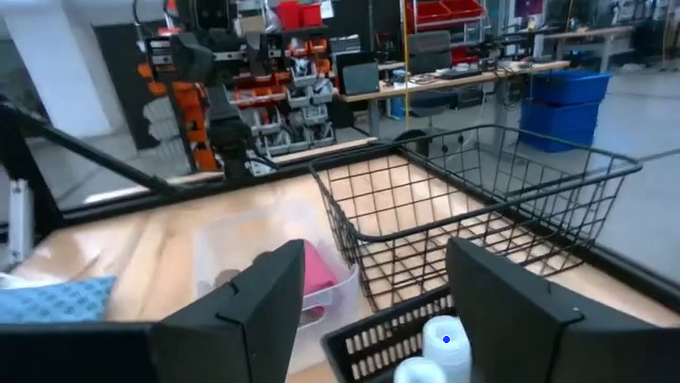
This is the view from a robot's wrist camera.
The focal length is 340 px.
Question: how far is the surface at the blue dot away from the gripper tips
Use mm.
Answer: 182 mm

